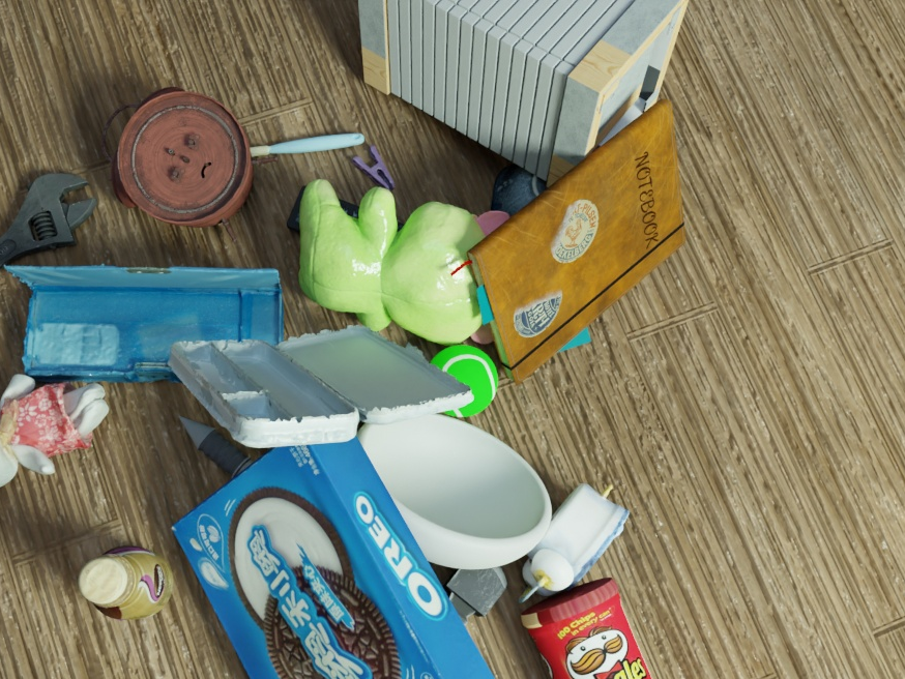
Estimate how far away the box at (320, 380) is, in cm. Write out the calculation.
Endpoints: (195, 397), (449, 376)
True size ≈ 19.9 cm
Size in pixels = √((449 - 195)² + (397 - 376)²) = 255 px
Focal length ≈ 950 px
Distance from the camera = focal length × true size / size in pixels = 950 × 19.9 / 255 = 74.1 cm
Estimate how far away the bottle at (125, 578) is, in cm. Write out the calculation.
Endpoints: (78, 582), (172, 582)
True size ≈ 7.5 cm
Size in pixels = 172 - 78 = 94 px
Distance from the camera = focal length × true size / size in pixels = 950 × 7.5 / 94 = 75.8 cm
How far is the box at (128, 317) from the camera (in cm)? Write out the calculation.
Endpoints: (25, 324), (283, 323)
True size ≈ 22.5 cm
Size in pixels = √((283 - 25)² + (324 - 323)²) = 258 px
Distance from the camera = focal length × true size / size in pixels = 950 × 22.5 / 258 = 82.8 cm
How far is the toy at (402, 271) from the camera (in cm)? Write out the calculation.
Endpoints: (299, 243), (475, 279)
True size ≈ 15.9 cm
Size in pixels = √((475 - 299)² + (279 - 243)²) = 180 px
Distance from the camera = focal length × true size / size in pixels = 950 × 15.9 / 180 = 83.9 cm
